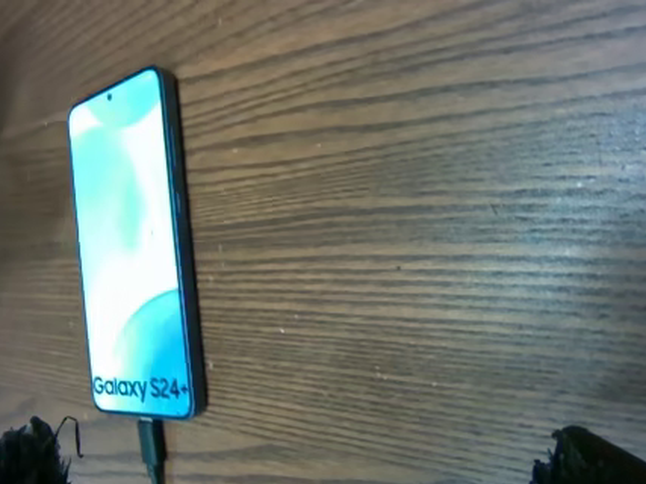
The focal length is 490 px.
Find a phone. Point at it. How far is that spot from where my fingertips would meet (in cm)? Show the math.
Where the fingertips would meet: pixel (315, 450), depth ≈ 9.5 cm
Phone: pixel (141, 303), depth ≈ 22.4 cm
Forward = object depth - fingertip depth = 22.4 - 9.5 = 12.9 cm
Right of the fingertips ≈ -8.0 cm
Down from the fingertips ≈ -2.0 cm
Straight-line distance = √(forward² + right² + down²) = √(12.9² + (-8.0)² + (-2.0)²) = 15.3 cm
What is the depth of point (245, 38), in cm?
20.0
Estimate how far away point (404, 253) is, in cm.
16.6
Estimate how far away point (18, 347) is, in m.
0.30
